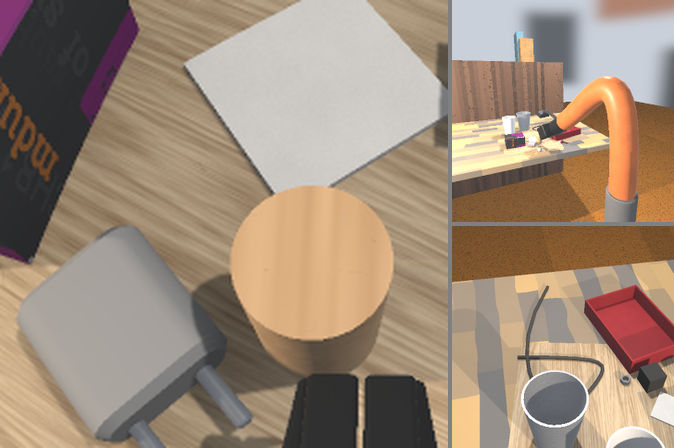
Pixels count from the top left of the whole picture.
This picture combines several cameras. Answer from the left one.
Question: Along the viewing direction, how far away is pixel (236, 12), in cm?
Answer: 19.2 centimeters

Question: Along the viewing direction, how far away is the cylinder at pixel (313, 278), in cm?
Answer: 11.3 centimeters

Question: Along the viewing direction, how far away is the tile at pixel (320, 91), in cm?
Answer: 17.5 centimeters

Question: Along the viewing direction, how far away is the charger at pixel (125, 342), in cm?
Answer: 14.0 centimeters

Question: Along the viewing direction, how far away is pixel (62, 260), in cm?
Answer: 17.0 centimeters

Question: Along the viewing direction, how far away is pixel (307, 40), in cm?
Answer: 18.2 centimeters

